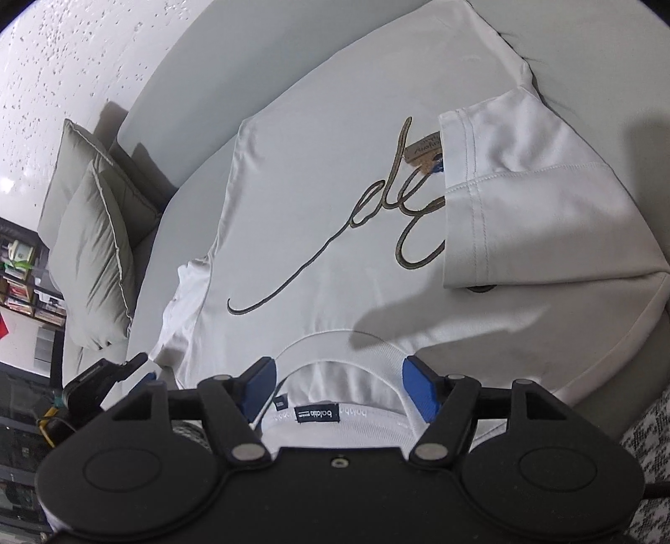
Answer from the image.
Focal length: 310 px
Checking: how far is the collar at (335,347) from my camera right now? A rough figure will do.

19 cm.

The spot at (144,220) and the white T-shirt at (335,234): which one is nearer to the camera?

The white T-shirt at (335,234).

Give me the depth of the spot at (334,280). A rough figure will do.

22 cm.

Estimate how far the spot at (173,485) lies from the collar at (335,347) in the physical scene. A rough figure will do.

15 cm.

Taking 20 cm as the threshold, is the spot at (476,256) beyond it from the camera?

No.

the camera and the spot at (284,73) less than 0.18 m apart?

No.

